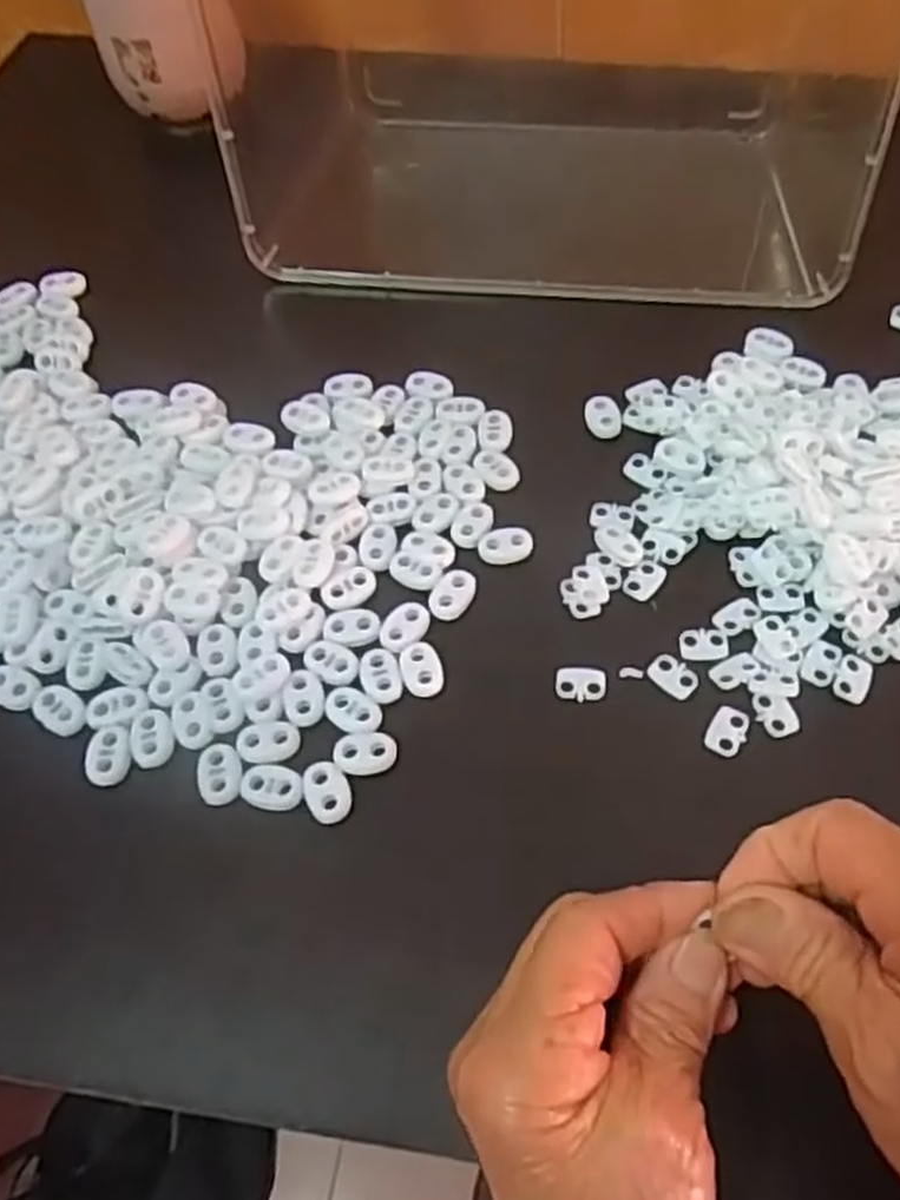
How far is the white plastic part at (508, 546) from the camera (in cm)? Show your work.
Edge pixels: (477, 546), (533, 546)
Actual size ≈ 2.3 cm
Apparent size = 533 − 477 = 56 px
Focal length ≈ 910 px
Depth = focal length × actual size / apparent size = 910 × 2.3 / 56 = 37.4 cm
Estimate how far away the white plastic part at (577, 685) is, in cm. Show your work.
Edge pixels: (554, 685), (607, 685)
Actual size ≈ 2.0 cm
Apparent size = 607 − 554 = 53 px
Depth = focal length × actual size / apparent size = 910 × 2.0 / 53 = 34.3 cm
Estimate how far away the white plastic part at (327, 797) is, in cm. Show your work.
Edge pixels: (327, 761), (327, 825)
Actual size ≈ 2.2 cm
Apparent size = 825 − 761 = 64 px
Depth = focal length × actual size / apparent size = 910 × 2.2 / 64 = 31.3 cm
